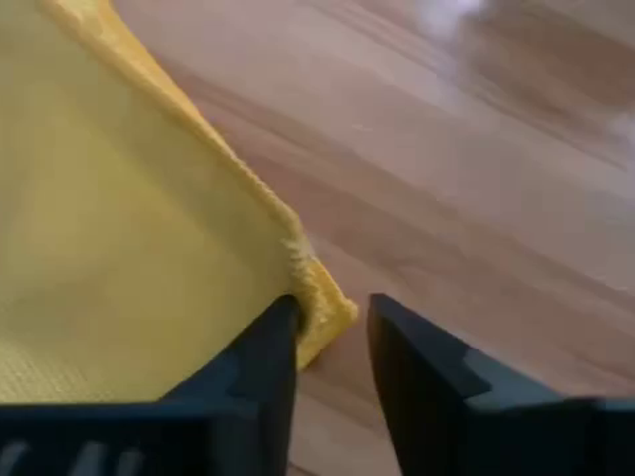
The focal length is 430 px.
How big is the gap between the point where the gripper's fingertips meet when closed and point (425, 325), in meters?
0.03

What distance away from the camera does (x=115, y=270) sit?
131mm

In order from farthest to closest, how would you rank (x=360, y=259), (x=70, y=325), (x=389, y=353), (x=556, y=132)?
(x=556, y=132) > (x=360, y=259) > (x=70, y=325) > (x=389, y=353)

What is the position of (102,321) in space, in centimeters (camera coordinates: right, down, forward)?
(-6.7, 2.6, 12.9)

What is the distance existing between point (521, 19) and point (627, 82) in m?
0.05

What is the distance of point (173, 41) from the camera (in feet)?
0.55

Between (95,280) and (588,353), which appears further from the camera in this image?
(588,353)

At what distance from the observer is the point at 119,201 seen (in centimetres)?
13.4

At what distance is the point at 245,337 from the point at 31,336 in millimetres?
89

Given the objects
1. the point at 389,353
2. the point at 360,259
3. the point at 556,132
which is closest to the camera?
the point at 389,353

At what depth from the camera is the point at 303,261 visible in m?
0.13

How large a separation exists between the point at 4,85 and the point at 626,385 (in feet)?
0.77

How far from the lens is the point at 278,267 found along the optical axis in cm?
13.5

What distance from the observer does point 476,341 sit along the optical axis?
0.15m

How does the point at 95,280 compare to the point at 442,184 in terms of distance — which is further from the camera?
the point at 442,184

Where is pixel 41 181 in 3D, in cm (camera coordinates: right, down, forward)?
(-8.9, -1.8, 13.1)

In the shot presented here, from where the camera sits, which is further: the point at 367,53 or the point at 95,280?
the point at 367,53

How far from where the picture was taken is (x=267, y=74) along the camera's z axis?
0.555 feet

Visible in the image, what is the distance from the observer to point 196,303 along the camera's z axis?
0.13m

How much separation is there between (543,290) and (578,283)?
15mm

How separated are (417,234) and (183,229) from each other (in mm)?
83

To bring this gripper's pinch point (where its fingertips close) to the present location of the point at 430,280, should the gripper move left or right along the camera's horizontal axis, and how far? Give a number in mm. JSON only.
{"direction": "right", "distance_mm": 36}

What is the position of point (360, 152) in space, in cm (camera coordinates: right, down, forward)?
(1.6, -3.3, 16.6)

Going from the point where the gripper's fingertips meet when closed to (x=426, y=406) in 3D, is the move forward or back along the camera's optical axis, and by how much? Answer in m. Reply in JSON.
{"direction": "back", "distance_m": 0.038}

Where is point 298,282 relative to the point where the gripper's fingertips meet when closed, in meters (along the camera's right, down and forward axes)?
(-0.010, -0.006, 0.021)

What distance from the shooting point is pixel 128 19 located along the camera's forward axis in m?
0.17

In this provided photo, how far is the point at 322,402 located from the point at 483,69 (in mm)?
151
